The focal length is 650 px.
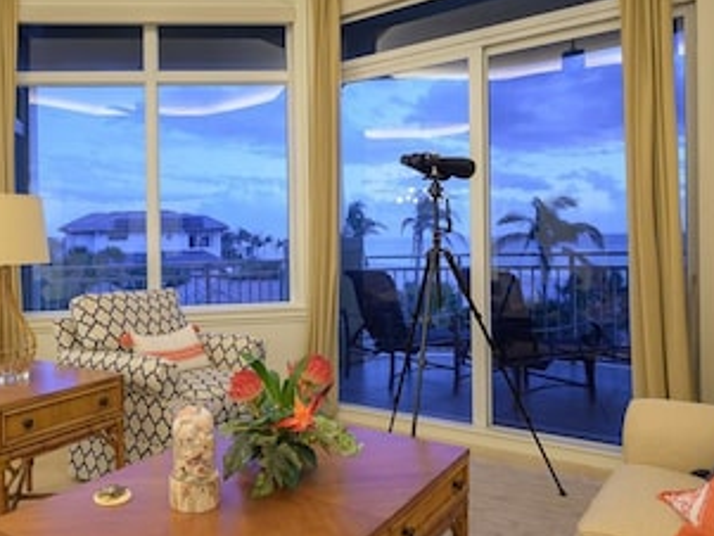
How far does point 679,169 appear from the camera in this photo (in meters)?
3.29

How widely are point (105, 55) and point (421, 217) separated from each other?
231cm

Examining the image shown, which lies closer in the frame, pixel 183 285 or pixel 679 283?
pixel 679 283

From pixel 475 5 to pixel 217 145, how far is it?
179 centimetres

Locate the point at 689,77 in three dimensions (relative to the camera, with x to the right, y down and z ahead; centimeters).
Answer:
(143, -88, 331)

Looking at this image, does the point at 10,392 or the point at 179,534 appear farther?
the point at 10,392

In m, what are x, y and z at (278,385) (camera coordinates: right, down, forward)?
(-0.22, 0.32, 1.78)

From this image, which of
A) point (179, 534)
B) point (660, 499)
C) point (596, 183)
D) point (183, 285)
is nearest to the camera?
point (179, 534)

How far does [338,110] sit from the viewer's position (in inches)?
159

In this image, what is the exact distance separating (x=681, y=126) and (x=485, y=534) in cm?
202

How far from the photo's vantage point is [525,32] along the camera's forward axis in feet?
12.0

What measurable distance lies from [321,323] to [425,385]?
29.7 inches

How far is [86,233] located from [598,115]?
3.10 metres

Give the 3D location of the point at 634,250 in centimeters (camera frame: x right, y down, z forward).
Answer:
(121, -10, 335)

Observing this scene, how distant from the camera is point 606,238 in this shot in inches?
144

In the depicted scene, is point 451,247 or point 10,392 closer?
point 10,392

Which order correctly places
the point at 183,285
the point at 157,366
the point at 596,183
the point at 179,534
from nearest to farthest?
the point at 179,534 → the point at 157,366 → the point at 596,183 → the point at 183,285

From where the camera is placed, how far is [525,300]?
3884mm

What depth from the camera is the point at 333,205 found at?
160 inches

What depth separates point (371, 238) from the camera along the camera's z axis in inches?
167

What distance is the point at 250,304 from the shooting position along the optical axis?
4.31 m

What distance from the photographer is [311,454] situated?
1795mm

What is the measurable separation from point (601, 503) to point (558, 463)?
5.36ft
